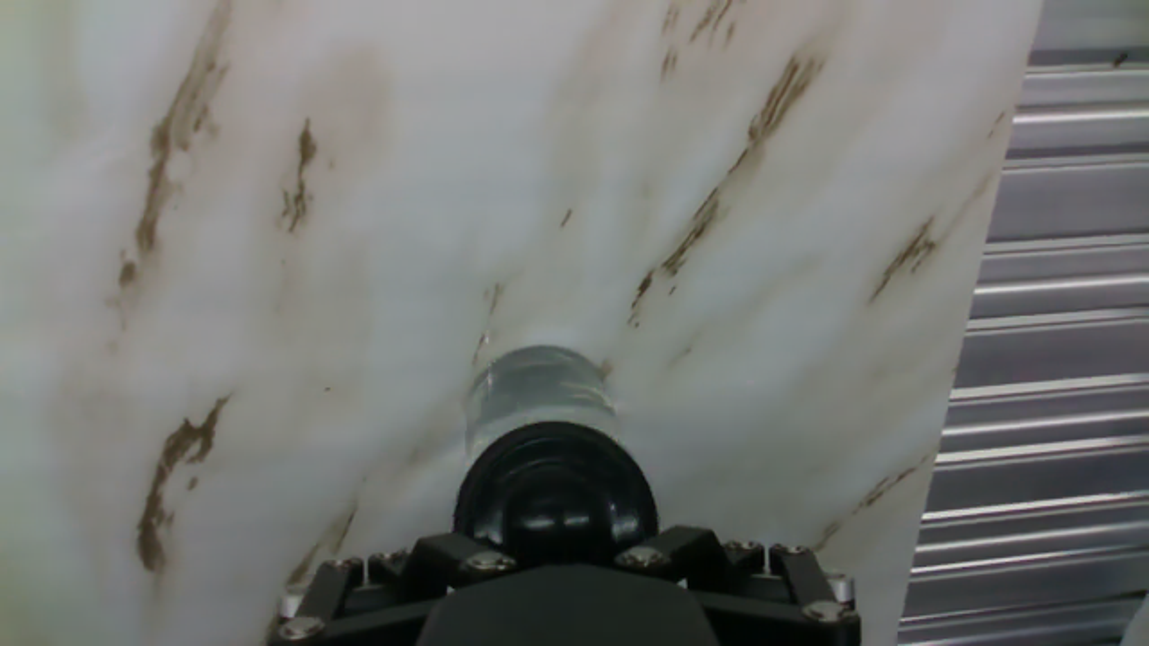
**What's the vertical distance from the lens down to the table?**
0.304 m.

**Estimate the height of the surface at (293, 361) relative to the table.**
0.000 m.

